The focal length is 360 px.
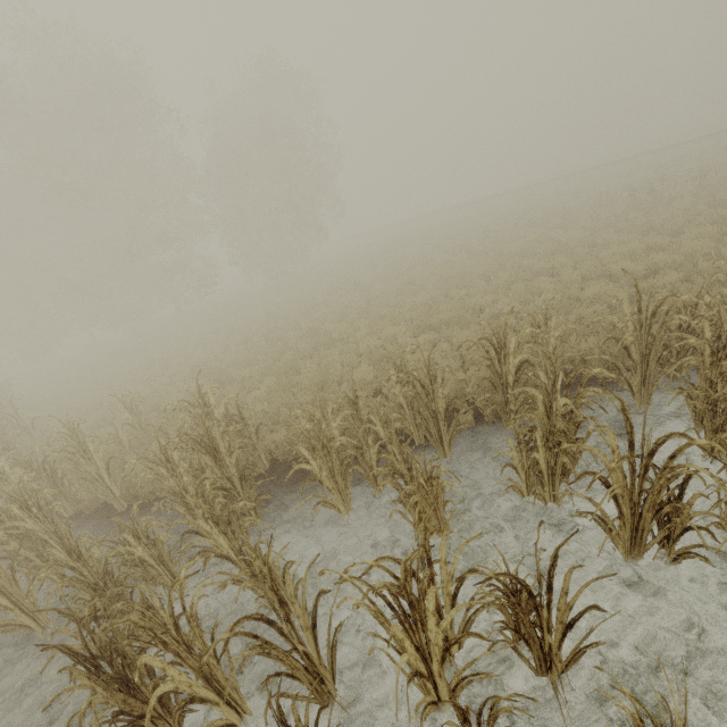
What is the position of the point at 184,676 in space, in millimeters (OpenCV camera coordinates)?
(-1373, 2401, 2789)

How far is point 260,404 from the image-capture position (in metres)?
8.05

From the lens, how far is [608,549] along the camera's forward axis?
384cm

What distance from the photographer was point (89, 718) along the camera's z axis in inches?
150

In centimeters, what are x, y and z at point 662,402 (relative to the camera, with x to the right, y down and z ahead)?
(438, 57, 532)

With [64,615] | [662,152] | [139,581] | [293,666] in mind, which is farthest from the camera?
[662,152]

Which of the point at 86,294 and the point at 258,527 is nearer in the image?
the point at 258,527

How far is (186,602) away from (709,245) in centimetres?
1341

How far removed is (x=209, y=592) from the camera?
4758 mm

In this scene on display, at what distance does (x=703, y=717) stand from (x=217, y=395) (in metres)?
10.5

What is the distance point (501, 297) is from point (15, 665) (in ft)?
38.3

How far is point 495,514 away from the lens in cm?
455

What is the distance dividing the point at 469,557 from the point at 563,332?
4.83 m

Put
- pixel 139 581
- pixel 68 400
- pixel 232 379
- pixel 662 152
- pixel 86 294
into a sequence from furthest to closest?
pixel 662 152 > pixel 86 294 > pixel 68 400 > pixel 232 379 > pixel 139 581

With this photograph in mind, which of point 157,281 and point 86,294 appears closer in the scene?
point 86,294

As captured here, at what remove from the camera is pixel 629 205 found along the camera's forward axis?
15656 millimetres

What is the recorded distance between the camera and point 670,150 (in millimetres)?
27312

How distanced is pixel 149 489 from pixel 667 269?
39.7ft

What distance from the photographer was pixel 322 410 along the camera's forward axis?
5.24m

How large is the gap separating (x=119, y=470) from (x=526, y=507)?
709 centimetres

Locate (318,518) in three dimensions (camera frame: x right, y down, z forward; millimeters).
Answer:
(-656, 2266, 5312)

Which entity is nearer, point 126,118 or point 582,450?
point 582,450
